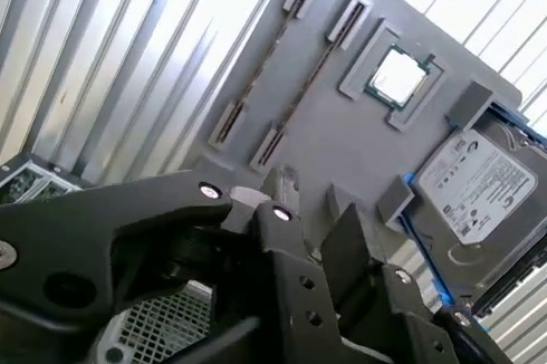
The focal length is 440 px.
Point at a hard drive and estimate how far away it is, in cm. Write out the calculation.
Location: (493, 190)
Endpoints: (435, 272), (542, 145)
Size in pixels = sqrt((542 - 435)**2 + (272 - 145)**2) = 166 px
True size ~ 10.2 cm
Distance from the camera = focal length * true size / size in pixels = 440 * 10.2 / 166 = 27.0 cm
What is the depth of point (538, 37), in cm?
33.2
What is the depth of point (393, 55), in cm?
31.7
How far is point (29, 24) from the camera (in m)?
0.31
